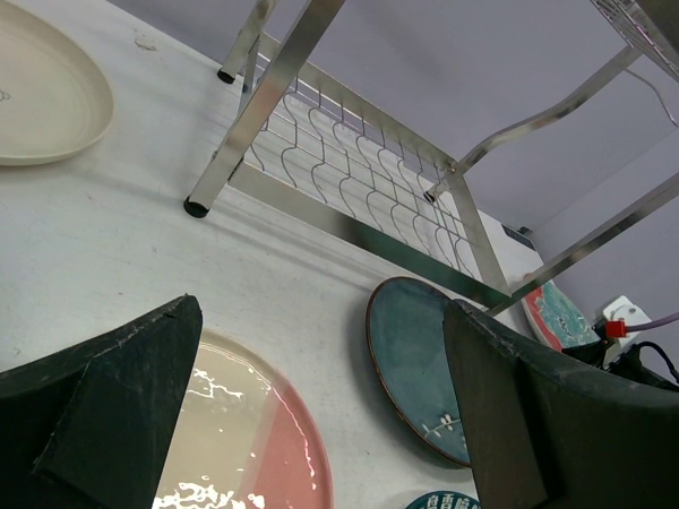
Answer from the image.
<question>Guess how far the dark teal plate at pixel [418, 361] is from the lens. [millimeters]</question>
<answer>468 mm</answer>
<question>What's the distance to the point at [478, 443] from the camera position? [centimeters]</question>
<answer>11.2 cm</answer>
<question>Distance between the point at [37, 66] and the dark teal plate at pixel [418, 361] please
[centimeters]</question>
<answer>45.9 cm</answer>
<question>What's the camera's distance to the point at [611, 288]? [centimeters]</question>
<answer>86.0 cm</answer>
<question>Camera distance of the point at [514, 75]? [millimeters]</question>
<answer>732 mm</answer>
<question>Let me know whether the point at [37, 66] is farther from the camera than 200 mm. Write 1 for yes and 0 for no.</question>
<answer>1</answer>
